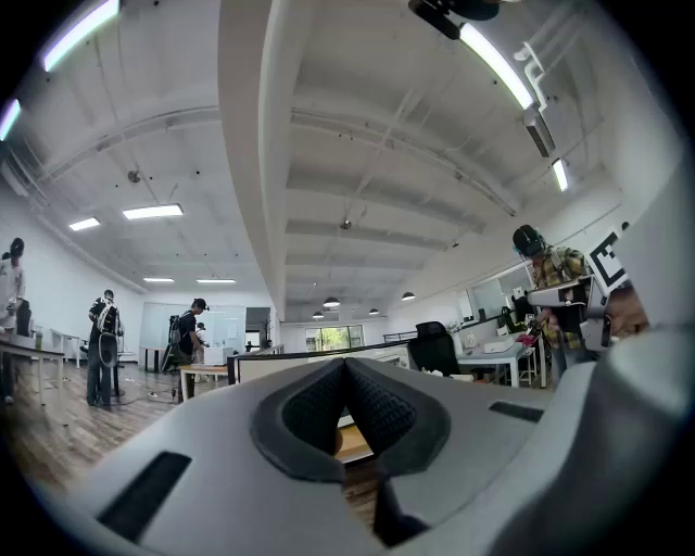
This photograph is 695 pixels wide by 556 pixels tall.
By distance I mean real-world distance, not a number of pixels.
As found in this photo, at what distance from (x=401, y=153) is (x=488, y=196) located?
8.134 feet

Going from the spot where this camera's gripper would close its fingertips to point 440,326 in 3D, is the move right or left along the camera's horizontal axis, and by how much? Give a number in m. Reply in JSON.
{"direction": "right", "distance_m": 0.981}

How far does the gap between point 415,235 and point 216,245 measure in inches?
216.88

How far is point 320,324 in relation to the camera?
573.5 cm

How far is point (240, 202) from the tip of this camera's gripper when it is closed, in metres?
1.444

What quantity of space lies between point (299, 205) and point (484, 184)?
389.1 centimetres

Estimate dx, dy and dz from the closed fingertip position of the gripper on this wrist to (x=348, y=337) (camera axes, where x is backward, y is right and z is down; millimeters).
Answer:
(-5559, 113, 2060)

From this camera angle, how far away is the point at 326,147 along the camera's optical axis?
6.687 feet

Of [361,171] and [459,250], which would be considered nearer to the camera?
[361,171]

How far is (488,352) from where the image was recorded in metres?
1.133

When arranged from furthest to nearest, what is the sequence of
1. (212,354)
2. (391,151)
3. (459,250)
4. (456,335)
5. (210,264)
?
1. (459,250)
2. (210,264)
3. (391,151)
4. (212,354)
5. (456,335)

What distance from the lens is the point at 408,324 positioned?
569.5 cm

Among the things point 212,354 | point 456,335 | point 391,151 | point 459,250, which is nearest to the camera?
point 456,335

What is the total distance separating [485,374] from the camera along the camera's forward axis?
104.1cm

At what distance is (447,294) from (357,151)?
18.066 ft

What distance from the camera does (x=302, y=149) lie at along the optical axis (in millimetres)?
2025

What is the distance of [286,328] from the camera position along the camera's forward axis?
5.436 metres

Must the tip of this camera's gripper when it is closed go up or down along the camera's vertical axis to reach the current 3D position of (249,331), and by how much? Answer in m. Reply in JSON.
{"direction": "down", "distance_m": 1.587}

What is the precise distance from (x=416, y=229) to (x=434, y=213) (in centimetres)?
79.7

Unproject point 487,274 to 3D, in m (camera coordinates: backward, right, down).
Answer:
(-4.291, 4.567, -0.132)

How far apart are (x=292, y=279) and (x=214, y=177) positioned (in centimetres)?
403.4

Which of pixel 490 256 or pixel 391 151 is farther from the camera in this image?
pixel 490 256

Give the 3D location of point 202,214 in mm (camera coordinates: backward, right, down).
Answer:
(-2551, -2844, -1282)

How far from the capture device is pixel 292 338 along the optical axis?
5328mm

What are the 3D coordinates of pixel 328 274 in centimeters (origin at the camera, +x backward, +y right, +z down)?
(-565.1, -56.1, -14.2)

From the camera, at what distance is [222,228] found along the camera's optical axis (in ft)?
10.036

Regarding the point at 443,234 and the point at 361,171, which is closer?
the point at 361,171
